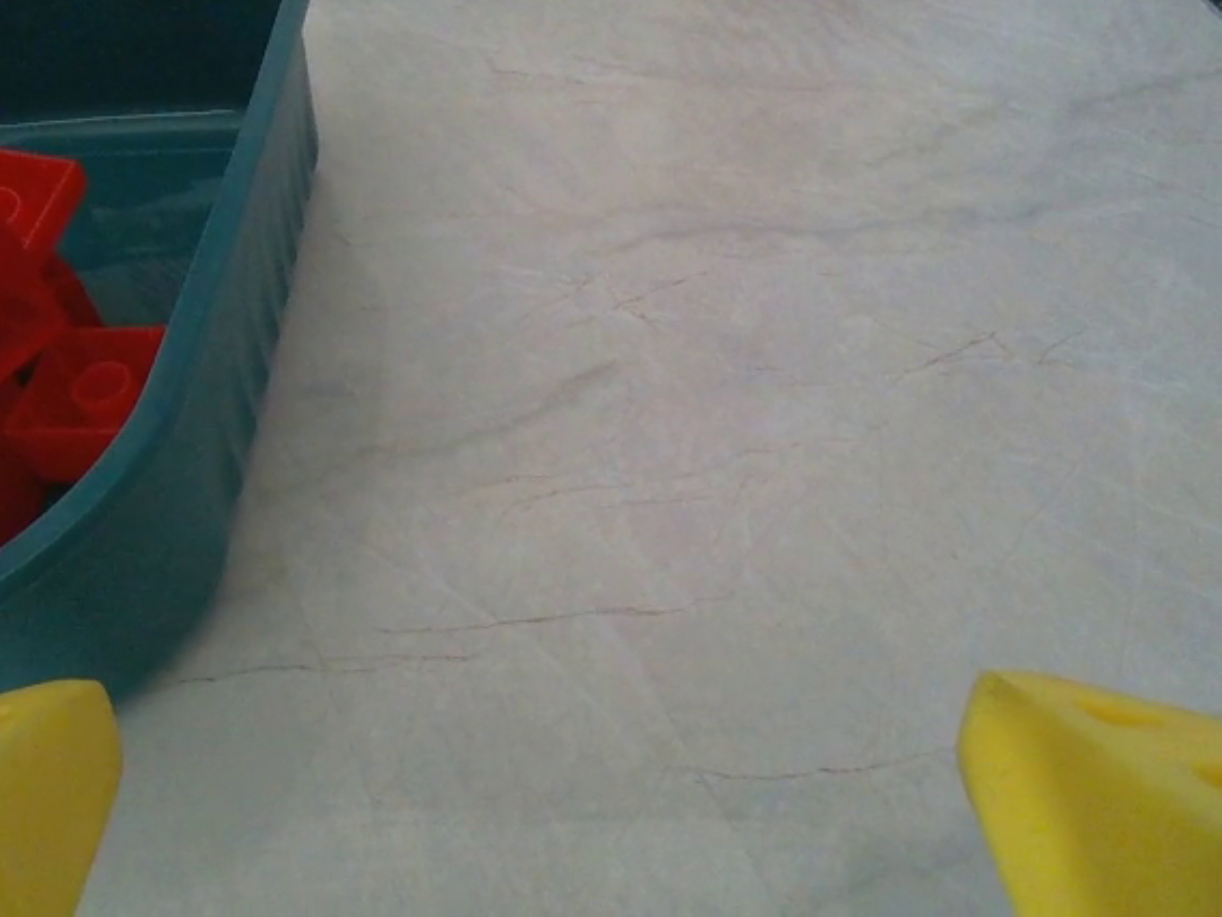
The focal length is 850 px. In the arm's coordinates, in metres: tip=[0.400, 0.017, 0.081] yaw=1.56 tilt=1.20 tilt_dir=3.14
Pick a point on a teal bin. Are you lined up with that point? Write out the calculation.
Teal bin: at (214, 444)
Spot straight below the gripper: (546, 880)
Error right in the picture: about -0.061 m
Error up in the picture: about 0.066 m
Picture right, in the arm's axes = (cos(yaw), sin(yaw)) = (cos(1.56), sin(1.56)) = (0.011, 1.000)
Picture up, in the arm's axes = (-sin(yaw), cos(yaw)) = (-1.000, 0.011)
Move = error right * picture right + error up * picture up = -0.061 * (0.011, 1.000) + 0.066 * (-1.000, 0.011) = (-0.067, -0.060) m
Target = tip + move = (0.400, 0.017) + (-0.067, -0.060) = (0.333, -0.043) m
Length of the move = sqrt((-0.067)^2 + (-0.060)^2) = 0.090 m
Lined up (within 0.02 m)? 0.090 >= 0.02, so no
